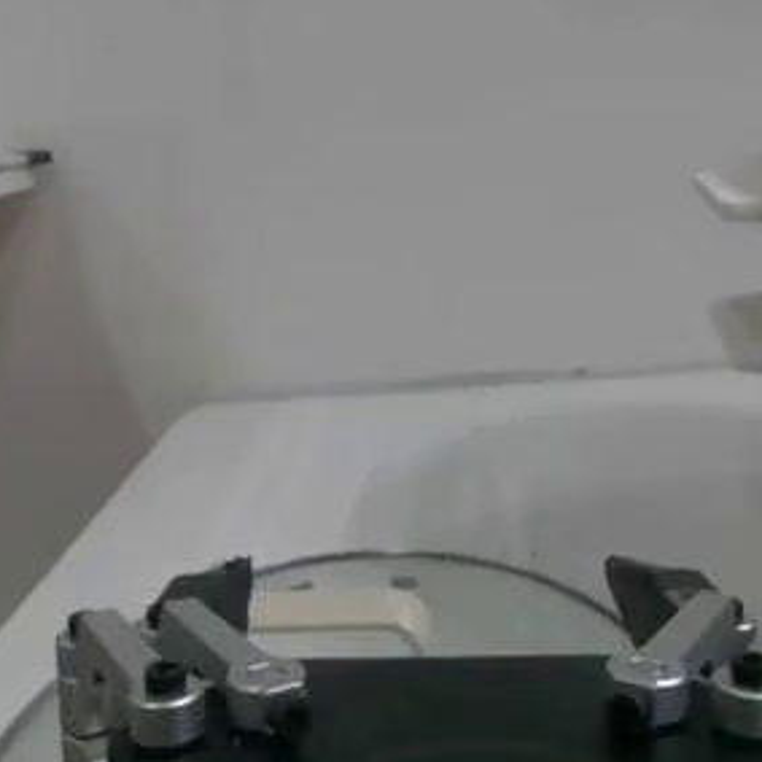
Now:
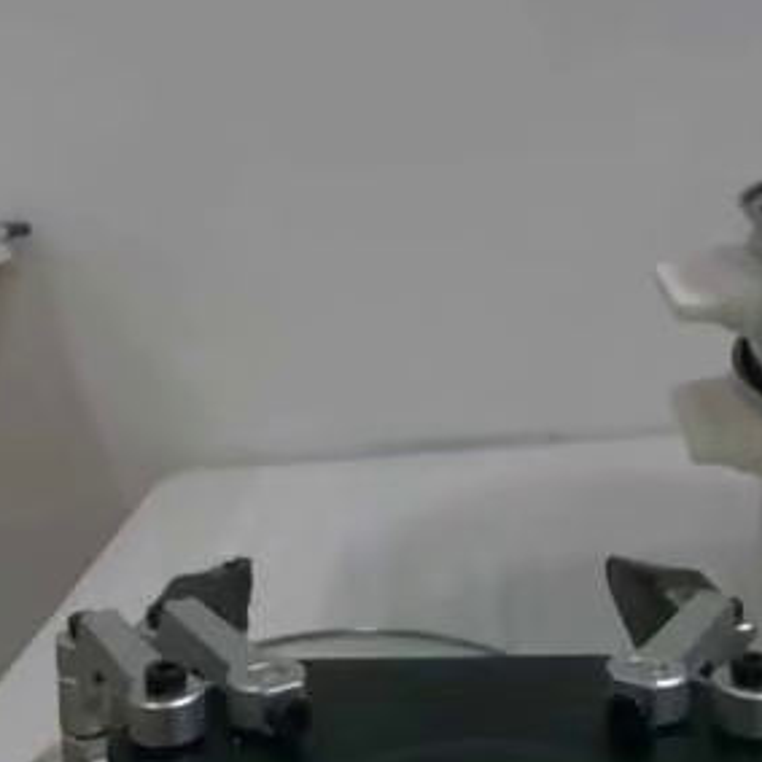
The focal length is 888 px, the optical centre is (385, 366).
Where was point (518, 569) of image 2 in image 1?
[544, 497]
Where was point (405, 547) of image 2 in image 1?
[429, 476]
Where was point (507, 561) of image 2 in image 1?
[533, 489]
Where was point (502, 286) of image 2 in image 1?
[530, 218]
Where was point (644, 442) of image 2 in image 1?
[673, 379]
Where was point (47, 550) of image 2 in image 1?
[68, 484]
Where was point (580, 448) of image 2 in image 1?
[606, 384]
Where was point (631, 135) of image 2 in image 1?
[666, 60]
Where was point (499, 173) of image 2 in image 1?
[529, 100]
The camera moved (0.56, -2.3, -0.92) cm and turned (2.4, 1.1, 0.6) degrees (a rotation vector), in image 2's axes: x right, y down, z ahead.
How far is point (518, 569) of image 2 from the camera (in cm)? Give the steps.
Same point in image 1: (544, 497)
Lens distortion: small
Corrected for the turn = (544, 497) rotated by (-2.4, -1.1, -0.6) degrees = (529, 533)
Shift in y = 533 - 569 = -36 px
Pixels from centre = 533 - 366 = 167 px
Depth = (focal length · move down - pixels from centre · move ahead) / shift = (888 · (-2.3) - 167 · (-0.92)) / (-36) = (-2042.4 - (-153.64)) / (-36) = -1888.76 / (-36) = 52.5 cm
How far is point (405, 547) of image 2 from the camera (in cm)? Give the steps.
Same point in image 1: (429, 476)
Lens distortion: small
Corrected for the turn = (429, 476) rotated by (-2.4, -1.1, -0.6) degrees = (413, 514)
Shift in y = 514 - 547 = -33 px
Pixels from centre = 514 - 366 = 148 px
Depth = (focal length · move down - pixels from centre · move ahead) / shift = (888 · (-2.3) - 148 · (-0.92)) / (-33) = (-2042.4 - (-136.16)) / (-33) = -1906.24 / (-33) = 57.8 cm
